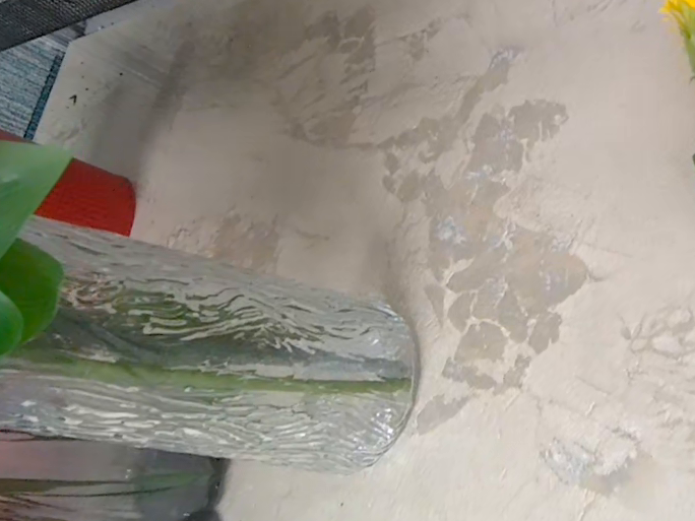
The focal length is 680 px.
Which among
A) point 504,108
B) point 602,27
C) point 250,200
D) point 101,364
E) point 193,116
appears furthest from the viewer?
point 193,116

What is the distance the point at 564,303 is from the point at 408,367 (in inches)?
3.62

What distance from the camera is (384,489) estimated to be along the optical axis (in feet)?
1.214

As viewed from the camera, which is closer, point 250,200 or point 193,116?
point 250,200

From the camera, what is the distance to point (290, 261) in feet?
1.552

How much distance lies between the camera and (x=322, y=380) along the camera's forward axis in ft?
1.105

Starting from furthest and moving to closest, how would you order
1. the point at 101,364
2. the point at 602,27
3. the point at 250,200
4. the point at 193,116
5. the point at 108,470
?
the point at 193,116
the point at 250,200
the point at 108,470
the point at 602,27
the point at 101,364

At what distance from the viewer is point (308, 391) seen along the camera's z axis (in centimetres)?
33.3

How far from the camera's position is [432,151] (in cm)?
40.8

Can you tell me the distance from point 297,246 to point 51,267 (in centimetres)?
23.7

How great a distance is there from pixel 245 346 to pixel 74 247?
73 millimetres

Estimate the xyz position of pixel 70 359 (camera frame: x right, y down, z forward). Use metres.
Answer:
(-0.090, 0.029, 0.282)

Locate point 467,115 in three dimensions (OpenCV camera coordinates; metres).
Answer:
(0.070, -0.080, 0.396)

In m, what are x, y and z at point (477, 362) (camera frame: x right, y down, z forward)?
(0.066, 0.047, 0.348)

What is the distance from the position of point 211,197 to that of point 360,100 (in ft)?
0.483

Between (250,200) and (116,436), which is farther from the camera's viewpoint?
(250,200)

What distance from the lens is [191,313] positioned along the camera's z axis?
308 mm

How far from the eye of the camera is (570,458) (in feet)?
0.980

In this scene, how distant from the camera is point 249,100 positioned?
0.563m

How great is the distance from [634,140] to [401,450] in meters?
0.188

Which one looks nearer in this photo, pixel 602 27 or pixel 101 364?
pixel 101 364

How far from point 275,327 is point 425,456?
0.099 m

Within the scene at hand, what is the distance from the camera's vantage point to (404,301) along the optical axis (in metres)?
0.393
